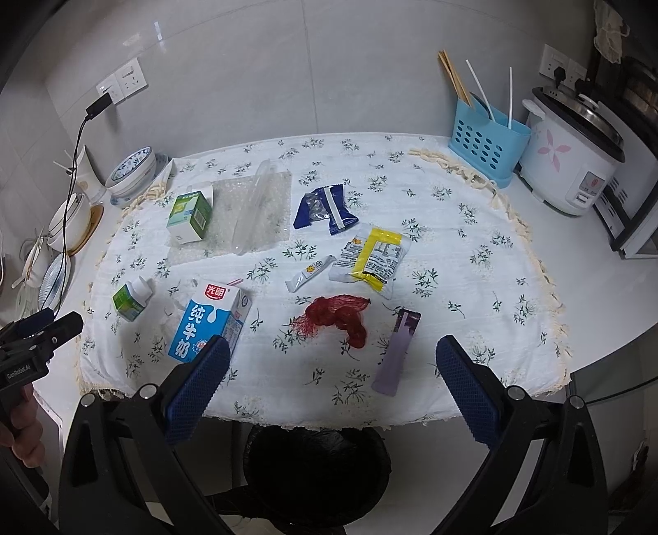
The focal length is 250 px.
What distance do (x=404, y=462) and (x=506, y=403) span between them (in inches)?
42.91

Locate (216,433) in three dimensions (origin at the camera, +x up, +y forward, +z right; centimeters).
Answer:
(-62.3, 73.2, -44.8)

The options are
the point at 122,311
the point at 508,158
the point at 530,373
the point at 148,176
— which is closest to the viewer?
the point at 530,373

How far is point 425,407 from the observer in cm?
23.8

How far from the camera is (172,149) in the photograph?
1.717ft

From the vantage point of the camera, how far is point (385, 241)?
34.4 cm

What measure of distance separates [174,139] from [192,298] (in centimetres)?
49.3

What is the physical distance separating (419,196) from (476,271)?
16.2 cm

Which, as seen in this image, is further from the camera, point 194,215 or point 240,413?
point 194,215

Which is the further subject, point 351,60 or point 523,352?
point 351,60

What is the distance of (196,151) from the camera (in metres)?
0.54

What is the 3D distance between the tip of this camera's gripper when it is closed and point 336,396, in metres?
0.16

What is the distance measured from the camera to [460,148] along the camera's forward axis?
44.6 cm

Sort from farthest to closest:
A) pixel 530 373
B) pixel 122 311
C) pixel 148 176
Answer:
pixel 148 176, pixel 122 311, pixel 530 373

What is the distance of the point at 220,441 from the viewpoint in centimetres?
74.5

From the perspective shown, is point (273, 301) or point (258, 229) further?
point (258, 229)

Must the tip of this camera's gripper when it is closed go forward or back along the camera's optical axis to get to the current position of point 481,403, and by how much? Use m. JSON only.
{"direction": "back", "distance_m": 0.065}

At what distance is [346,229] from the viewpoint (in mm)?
374

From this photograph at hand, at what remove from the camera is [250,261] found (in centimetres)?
35.5

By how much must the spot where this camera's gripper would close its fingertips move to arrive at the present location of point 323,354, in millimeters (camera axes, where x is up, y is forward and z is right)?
(-63, 151, -15)

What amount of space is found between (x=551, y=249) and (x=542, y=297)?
12.4 cm

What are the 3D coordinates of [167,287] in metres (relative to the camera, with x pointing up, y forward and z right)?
(-0.030, 0.340, -0.267)

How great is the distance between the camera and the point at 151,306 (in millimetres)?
324

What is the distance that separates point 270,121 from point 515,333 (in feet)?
2.03

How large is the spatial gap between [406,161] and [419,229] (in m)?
0.18

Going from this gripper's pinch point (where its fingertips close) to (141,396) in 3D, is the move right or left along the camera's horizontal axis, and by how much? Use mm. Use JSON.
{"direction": "left", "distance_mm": 64}

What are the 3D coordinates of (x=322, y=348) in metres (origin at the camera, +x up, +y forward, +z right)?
(-0.093, 0.284, -0.014)
